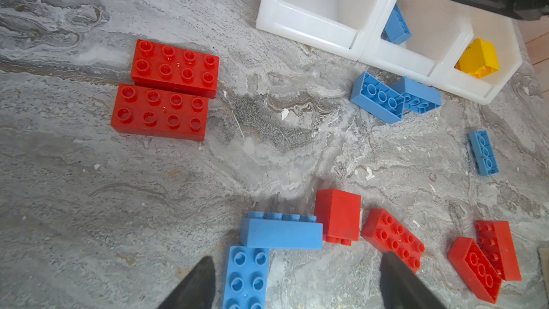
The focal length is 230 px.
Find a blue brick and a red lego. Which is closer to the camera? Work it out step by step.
Blue brick: at (375, 97), depth ≈ 27.9 cm
Red lego: at (169, 68), depth ≈ 19.0 cm
Comparison: 19.0 < 27.9
Closer to the camera: red lego
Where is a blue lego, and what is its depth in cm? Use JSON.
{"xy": [481, 146], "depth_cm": 35.8}
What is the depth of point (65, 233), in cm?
15.8
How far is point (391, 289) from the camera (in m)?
0.084
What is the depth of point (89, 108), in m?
0.181
